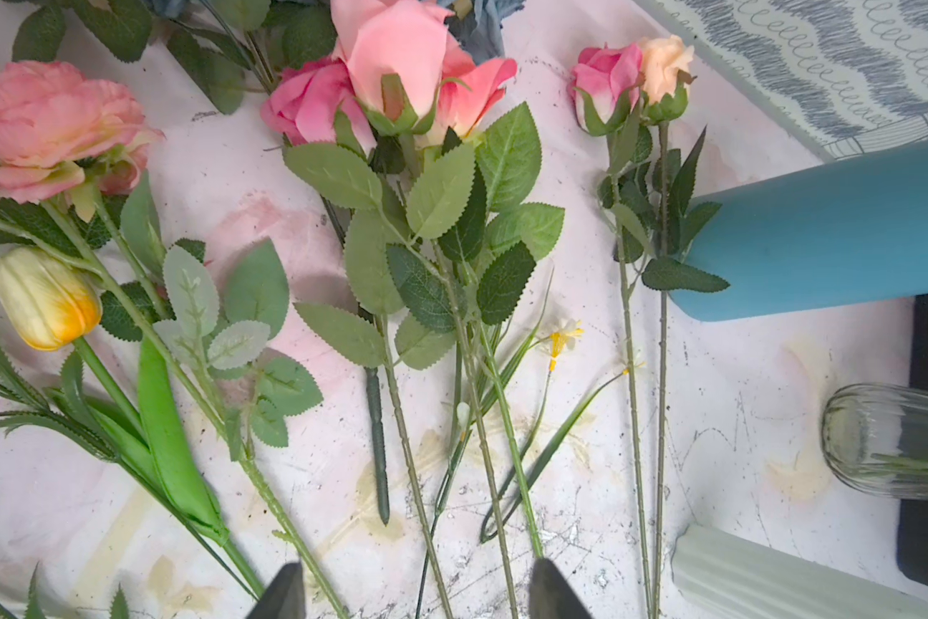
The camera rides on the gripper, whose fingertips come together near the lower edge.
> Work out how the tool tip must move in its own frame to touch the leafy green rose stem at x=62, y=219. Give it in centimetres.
15.2 centimetres left, 3.0 centimetres up, 13.9 centimetres forward
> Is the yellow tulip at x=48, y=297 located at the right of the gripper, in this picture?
no
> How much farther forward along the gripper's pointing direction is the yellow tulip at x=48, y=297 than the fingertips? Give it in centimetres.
12.5 centimetres
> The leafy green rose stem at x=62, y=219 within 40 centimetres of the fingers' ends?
yes
